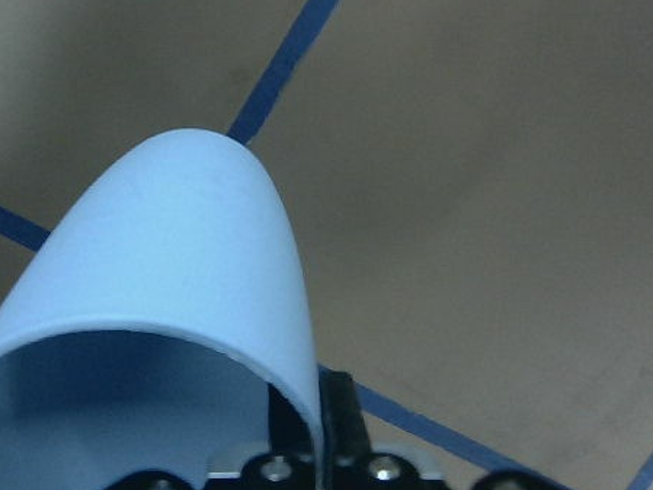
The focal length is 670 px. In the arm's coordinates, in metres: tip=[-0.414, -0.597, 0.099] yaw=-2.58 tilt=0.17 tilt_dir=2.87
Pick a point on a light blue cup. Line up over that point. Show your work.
Light blue cup: pixel (137, 342)
Going straight down, the gripper lands at: (258, 257)
Gap right in the picture ~ -0.043 m
Gap up in the picture ~ -0.003 m
Picture right, in the arm's axes = (cos(yaw), sin(yaw)) = (cos(-2.58), sin(-2.58)) = (-0.846, -0.533)
Picture up, in the arm's axes = (-sin(yaw), cos(yaw)) = (0.533, -0.846)
Move = gap right * picture right + gap up * picture up = -0.043 * (-0.846, -0.533) + (-0.003) * (0.533, -0.846) = (0.035, 0.025) m
Target = tip + move = (-0.414, -0.597) + (0.035, 0.025) = (-0.379, -0.572) m
Distance to move = sqrt(0.035**2 + 0.025**2) = 0.043 m
Lined up before the move (within 0.02 m)? 0.043 >= 0.02, so no
